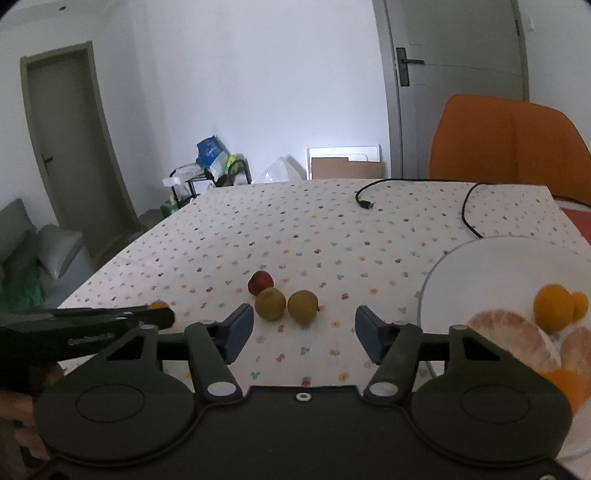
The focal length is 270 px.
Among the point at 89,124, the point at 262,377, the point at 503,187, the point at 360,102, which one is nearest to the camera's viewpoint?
the point at 262,377

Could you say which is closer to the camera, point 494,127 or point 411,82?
point 494,127

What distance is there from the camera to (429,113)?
4.314ft

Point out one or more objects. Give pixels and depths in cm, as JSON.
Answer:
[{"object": "red fruit", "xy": [260, 283], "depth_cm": 25.0}, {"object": "white plate", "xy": [491, 266], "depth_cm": 20.2}]

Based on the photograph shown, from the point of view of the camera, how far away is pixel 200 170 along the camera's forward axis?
6.225 ft

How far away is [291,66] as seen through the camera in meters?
1.427

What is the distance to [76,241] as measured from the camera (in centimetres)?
112.0

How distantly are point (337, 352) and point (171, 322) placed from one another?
5.48 inches

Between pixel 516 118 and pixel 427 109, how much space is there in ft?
3.161

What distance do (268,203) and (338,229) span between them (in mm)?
162

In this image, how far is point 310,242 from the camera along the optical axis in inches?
12.85

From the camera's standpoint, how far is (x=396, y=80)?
1.279 metres

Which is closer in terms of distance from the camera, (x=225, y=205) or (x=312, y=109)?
(x=225, y=205)

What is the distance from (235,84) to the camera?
1588 mm

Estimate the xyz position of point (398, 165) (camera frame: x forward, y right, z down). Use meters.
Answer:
(1.546, 0.563, -0.482)

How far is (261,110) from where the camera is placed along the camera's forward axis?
64.85 inches

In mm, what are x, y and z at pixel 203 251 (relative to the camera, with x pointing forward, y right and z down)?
(351, -134, 8)

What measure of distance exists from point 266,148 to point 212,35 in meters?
0.947
